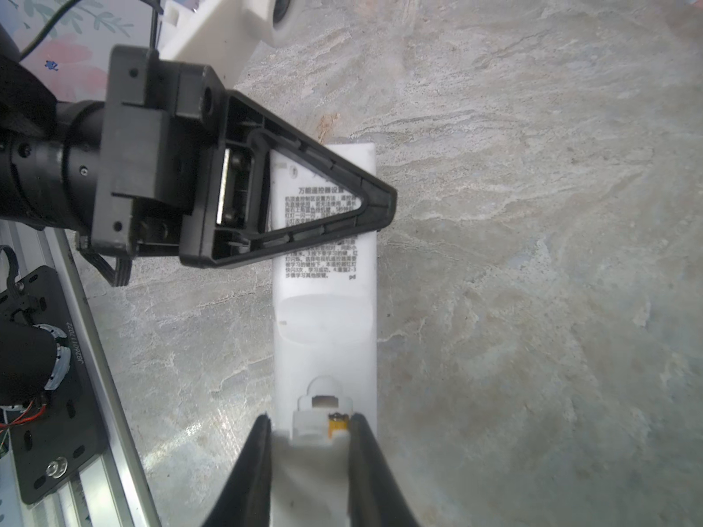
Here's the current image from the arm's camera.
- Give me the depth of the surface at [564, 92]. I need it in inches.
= 13.6
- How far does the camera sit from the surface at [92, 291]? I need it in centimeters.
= 27.1
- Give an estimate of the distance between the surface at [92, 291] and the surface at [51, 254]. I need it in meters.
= 0.084
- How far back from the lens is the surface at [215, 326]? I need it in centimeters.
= 25.6
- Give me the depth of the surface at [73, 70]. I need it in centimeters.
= 34.3
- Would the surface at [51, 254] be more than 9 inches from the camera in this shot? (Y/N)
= Y
